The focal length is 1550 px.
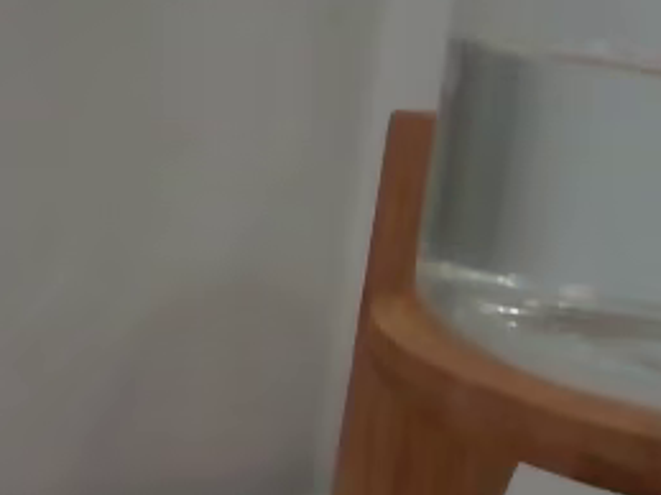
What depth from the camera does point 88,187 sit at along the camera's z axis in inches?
17.11

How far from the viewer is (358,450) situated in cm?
41.3

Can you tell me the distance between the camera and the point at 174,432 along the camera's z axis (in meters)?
0.48

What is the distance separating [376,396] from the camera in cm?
40.2

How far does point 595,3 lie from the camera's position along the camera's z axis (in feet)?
1.03

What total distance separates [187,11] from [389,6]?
0.266ft

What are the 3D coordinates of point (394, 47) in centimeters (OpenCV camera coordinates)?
(2.0, -6.4, 50.4)

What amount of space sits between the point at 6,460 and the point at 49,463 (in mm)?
16

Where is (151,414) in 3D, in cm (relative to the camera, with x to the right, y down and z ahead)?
(-5.5, 5.2, 47.6)

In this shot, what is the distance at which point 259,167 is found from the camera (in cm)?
47.8

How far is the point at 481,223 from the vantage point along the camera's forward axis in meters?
0.33

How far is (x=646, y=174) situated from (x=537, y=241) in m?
0.03

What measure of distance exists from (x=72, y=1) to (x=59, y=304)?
88 mm

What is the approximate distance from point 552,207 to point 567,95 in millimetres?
23

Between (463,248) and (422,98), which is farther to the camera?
(422,98)

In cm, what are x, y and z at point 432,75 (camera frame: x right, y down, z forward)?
(3.3, -5.7, 52.1)

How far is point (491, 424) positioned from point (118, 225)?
0.586 feet

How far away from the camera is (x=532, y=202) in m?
0.32

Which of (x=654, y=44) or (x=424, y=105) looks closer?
(x=654, y=44)

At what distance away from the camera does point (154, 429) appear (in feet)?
1.57
